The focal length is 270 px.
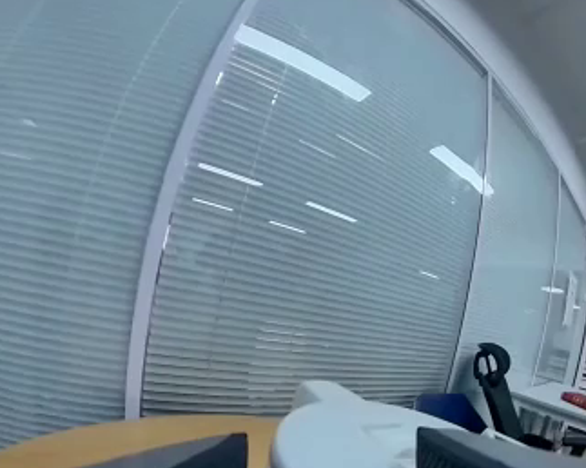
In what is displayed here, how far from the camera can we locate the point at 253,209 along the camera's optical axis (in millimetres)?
676

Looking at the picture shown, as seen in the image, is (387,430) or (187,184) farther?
(187,184)

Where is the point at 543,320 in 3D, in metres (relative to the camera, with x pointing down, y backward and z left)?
(0.489, -1.302, -1.660)

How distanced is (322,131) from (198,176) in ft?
1.154

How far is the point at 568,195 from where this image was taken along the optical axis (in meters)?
1.620

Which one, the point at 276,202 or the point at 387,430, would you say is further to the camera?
the point at 276,202

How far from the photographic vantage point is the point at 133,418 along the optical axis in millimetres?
495

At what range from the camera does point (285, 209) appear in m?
0.705

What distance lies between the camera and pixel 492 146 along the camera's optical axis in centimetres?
111.7

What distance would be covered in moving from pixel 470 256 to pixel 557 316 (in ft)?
4.731

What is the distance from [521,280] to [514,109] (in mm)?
995

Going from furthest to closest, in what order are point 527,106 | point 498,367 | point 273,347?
1. point 527,106
2. point 498,367
3. point 273,347

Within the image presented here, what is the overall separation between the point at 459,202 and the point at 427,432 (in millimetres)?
1112

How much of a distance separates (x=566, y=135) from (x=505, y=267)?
69.63 inches

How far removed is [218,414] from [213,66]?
849 mm

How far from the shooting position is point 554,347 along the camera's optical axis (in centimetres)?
141.5

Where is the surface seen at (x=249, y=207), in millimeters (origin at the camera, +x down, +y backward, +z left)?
(-63, -672, 103)

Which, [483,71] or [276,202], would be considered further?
[483,71]

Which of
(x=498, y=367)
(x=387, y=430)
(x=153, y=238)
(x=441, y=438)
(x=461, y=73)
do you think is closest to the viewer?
(x=441, y=438)

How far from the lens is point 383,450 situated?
0.093 meters

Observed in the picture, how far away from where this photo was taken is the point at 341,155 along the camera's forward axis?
0.786 metres

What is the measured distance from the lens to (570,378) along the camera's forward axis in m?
1.710

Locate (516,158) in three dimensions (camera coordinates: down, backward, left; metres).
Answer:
(-0.481, -1.221, -1.171)
